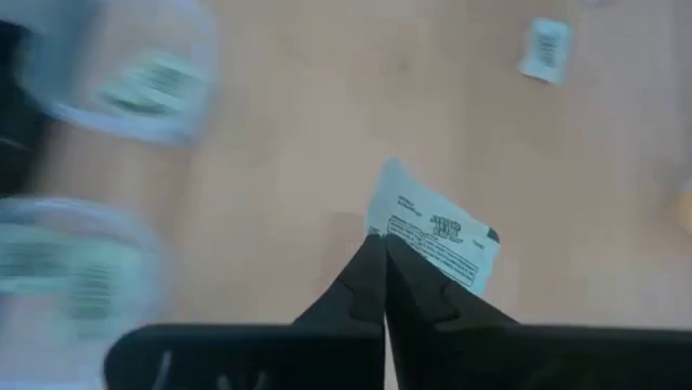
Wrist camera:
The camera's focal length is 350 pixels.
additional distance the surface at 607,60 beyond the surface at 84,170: 65 mm
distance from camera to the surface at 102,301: 195 mm
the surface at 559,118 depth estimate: 267 mm
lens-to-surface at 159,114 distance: 222 mm
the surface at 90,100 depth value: 227 mm
